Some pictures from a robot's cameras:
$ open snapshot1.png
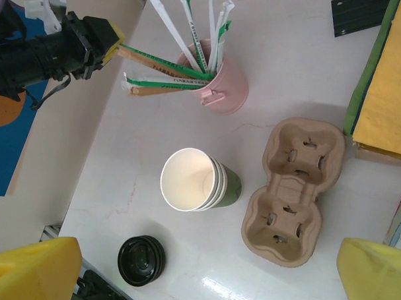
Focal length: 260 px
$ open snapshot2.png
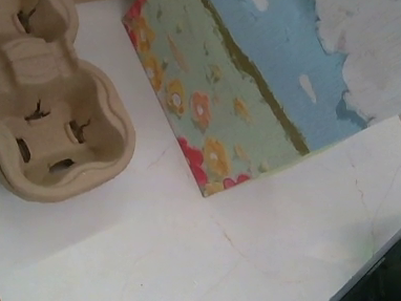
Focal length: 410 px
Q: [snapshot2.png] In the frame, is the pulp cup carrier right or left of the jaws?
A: left
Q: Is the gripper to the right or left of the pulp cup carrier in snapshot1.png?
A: left
